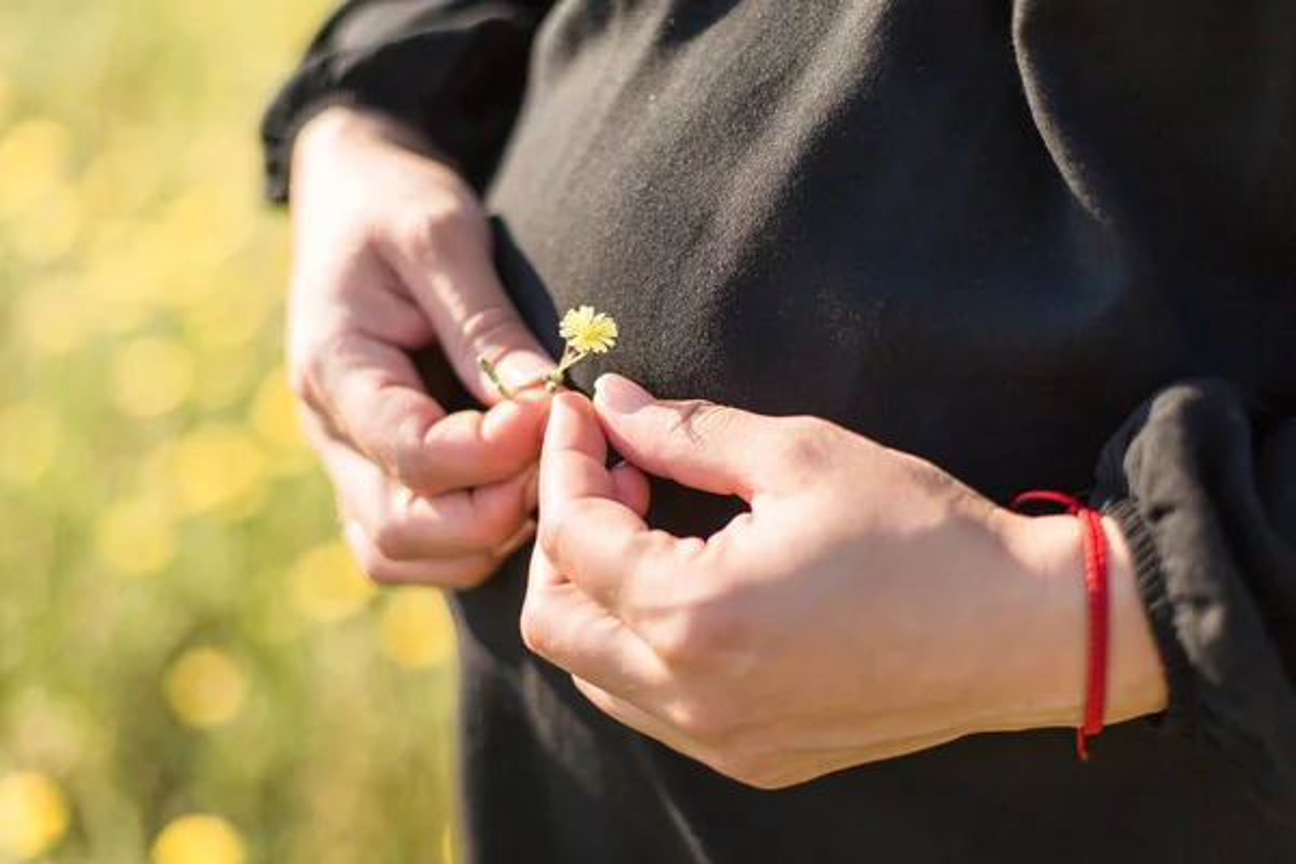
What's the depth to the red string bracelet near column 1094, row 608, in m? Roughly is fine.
The camera is 0.58m from the red string bracelet near column 1094, row 608.

